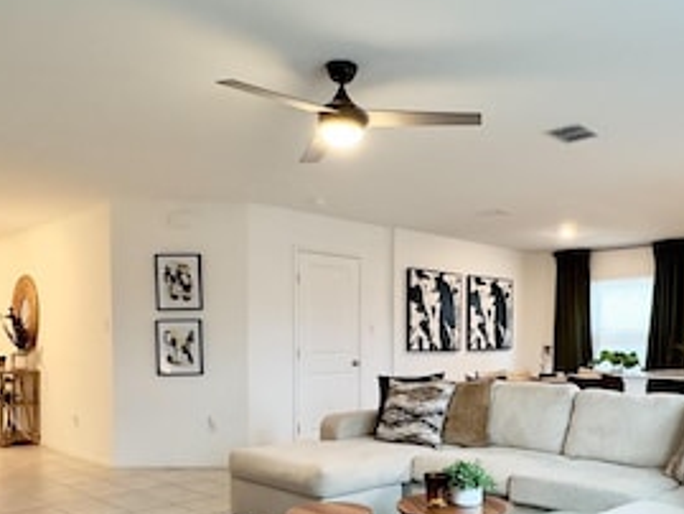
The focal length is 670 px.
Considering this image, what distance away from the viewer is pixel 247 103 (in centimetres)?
379

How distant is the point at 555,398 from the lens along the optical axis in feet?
13.6

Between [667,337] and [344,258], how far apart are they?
403cm

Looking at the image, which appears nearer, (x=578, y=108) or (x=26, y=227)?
(x=578, y=108)

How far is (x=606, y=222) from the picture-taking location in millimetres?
7005

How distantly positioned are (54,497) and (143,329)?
1.75 meters

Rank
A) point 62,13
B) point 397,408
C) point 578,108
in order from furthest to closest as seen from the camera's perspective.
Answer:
point 397,408 > point 578,108 > point 62,13

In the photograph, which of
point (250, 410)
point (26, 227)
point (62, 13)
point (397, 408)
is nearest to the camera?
point (62, 13)

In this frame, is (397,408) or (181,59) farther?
(397,408)

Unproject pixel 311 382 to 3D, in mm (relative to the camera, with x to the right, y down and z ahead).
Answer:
(-272, 1334, 6772)

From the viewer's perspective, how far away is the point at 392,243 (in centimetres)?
777

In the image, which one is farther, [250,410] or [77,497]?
[250,410]

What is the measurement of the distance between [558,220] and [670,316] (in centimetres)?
208

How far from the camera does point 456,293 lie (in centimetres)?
849

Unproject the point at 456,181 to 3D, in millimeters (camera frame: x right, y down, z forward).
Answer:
(960, -557, 5447)

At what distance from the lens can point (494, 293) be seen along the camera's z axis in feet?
30.0

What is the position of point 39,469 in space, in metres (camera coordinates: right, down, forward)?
(-2.72, 1.99, 6.18)

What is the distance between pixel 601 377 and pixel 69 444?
5651 mm

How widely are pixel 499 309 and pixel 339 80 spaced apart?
654cm

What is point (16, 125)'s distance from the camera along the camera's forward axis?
170 inches

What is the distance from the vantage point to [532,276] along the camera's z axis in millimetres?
9555

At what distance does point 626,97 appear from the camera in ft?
11.6

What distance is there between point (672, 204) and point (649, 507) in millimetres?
4102
